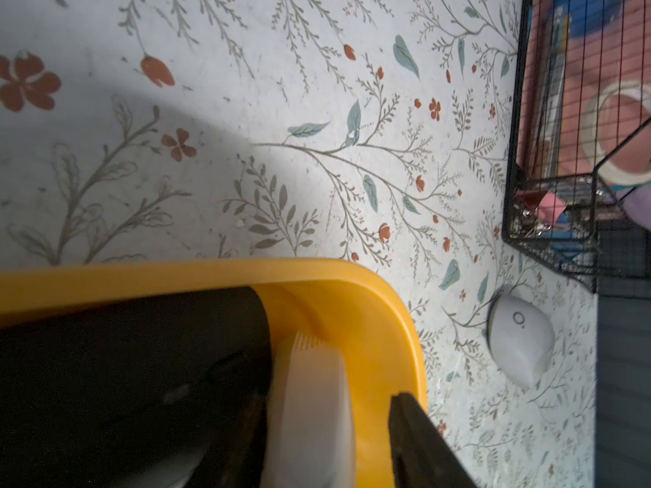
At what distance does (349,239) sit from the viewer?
17.7 centimetres

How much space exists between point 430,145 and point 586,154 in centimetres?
17.1

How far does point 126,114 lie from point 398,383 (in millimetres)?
137

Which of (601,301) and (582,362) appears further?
(601,301)

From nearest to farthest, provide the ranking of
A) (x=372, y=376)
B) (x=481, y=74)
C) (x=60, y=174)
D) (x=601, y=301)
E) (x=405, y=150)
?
(x=60, y=174), (x=372, y=376), (x=405, y=150), (x=481, y=74), (x=601, y=301)

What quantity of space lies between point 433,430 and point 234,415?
0.068 m

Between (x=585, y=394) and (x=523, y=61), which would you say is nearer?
(x=523, y=61)

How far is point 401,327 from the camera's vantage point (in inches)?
4.11

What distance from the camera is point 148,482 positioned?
0.300 feet

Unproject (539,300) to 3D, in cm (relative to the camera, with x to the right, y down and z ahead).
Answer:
(27.1, 6.7, 38.4)

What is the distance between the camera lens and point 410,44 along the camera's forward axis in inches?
8.41

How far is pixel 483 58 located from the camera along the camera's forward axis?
0.286 m

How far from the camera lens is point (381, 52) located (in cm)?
19.5

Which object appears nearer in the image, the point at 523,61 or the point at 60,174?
the point at 60,174

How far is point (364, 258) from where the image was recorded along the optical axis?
0.608 feet

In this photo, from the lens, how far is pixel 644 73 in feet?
1.009

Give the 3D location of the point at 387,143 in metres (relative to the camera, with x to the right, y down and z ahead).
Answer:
(0.041, -0.062, 0.199)

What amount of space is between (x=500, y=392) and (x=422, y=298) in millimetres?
173

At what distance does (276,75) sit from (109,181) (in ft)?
0.286

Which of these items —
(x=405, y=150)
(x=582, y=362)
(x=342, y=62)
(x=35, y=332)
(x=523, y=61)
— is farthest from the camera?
(x=582, y=362)

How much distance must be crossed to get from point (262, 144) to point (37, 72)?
7.8cm

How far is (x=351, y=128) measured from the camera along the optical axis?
0.178 metres

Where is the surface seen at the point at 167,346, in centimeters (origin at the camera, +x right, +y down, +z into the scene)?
(-4.9, 3.0, 9.4)
